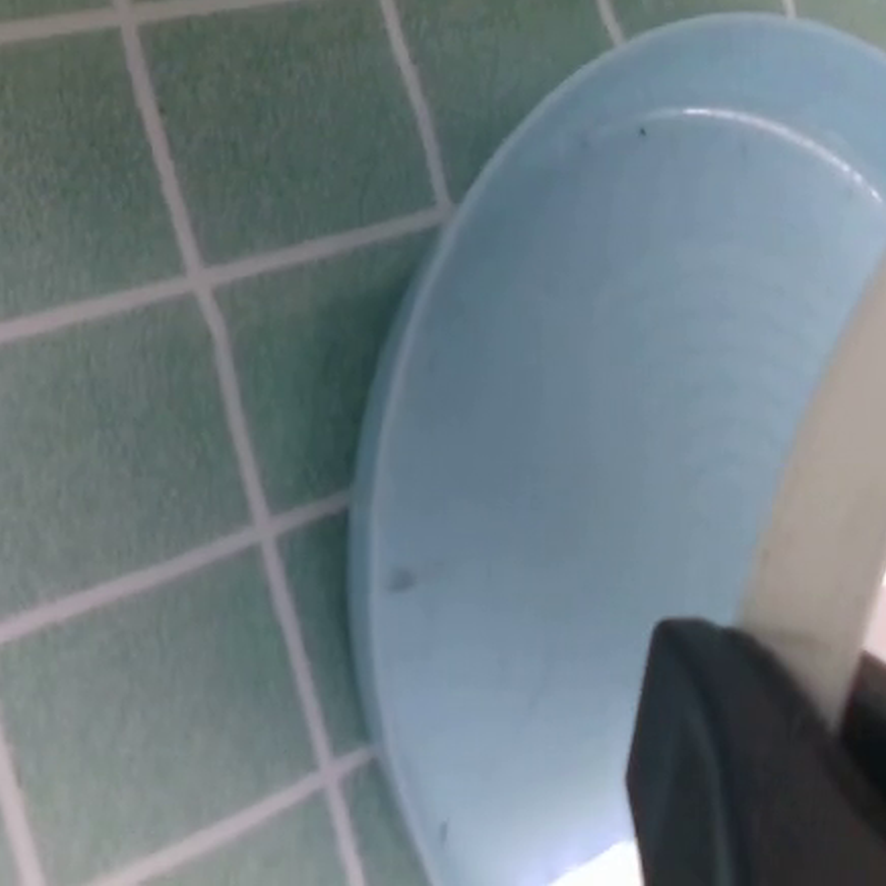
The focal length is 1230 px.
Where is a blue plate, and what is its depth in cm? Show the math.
Position in the image: (590, 462)
Edges: (406, 826), (769, 15)
Apparent span = sqrt((769 - 406)^2 + (826 - 15)^2) = 889 px
Physical span ≈ 14.0 cm
Depth = focal length * physical span / apparent span = 1230 * 14.0 / 889 = 19.4 cm
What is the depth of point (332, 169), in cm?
17.3
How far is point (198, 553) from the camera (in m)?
0.16
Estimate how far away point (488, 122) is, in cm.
18.6
